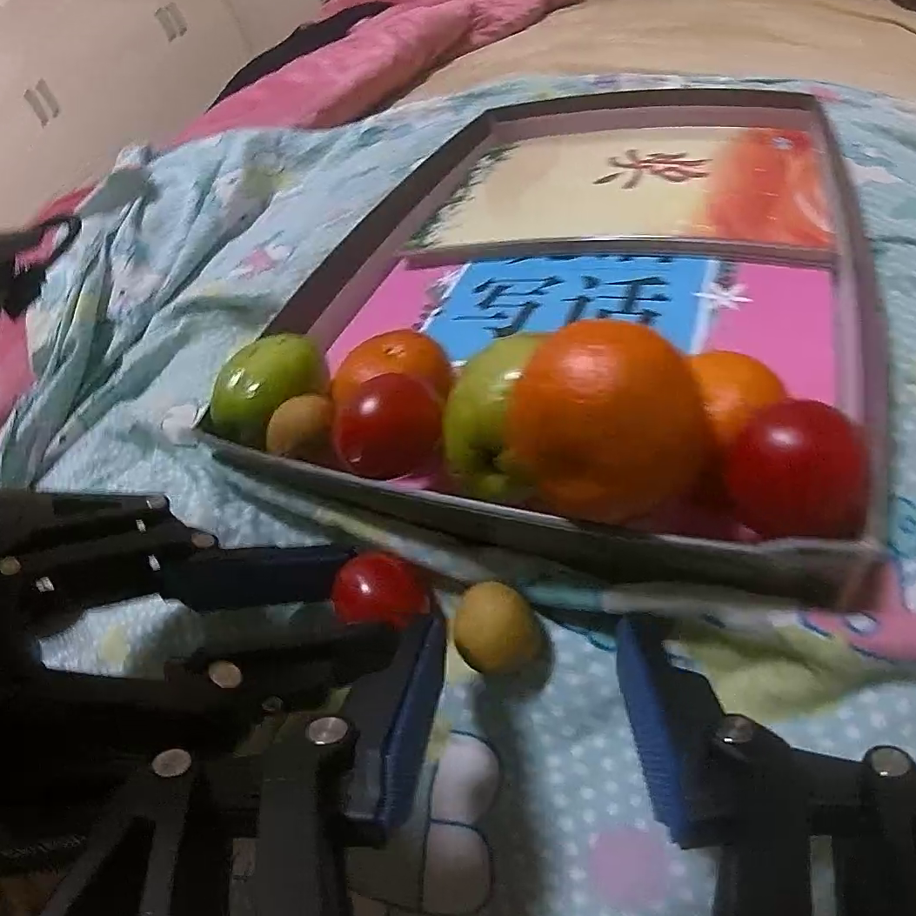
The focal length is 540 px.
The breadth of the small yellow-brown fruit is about 2.1 cm.
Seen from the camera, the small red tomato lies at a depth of 13.7 cm.
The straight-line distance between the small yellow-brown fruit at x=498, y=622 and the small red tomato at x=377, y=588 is 3.5 cm.
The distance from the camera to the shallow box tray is 14.0 cm.
